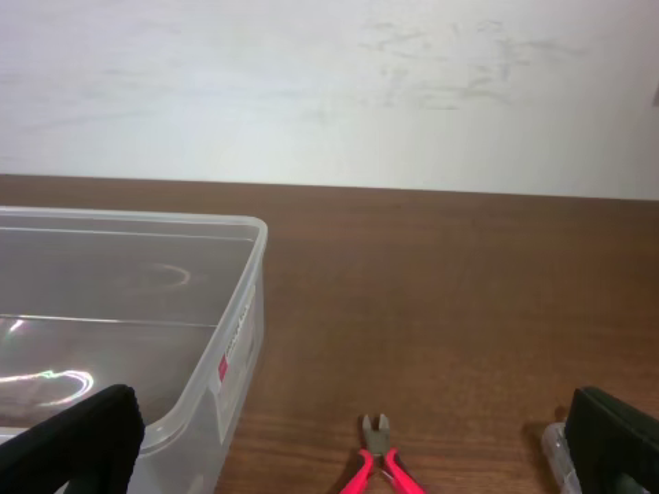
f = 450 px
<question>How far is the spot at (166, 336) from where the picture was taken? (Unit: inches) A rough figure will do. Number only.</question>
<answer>14</answer>
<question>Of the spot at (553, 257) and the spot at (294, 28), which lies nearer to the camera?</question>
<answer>spot at (553, 257)</answer>
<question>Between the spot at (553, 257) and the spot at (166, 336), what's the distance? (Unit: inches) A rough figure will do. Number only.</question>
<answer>15</answer>
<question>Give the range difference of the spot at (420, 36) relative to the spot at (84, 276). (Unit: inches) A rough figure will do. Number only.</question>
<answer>6</answer>
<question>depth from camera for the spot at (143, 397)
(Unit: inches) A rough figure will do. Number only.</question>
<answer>12</answer>
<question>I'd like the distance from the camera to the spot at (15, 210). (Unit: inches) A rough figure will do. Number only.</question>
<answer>13</answer>
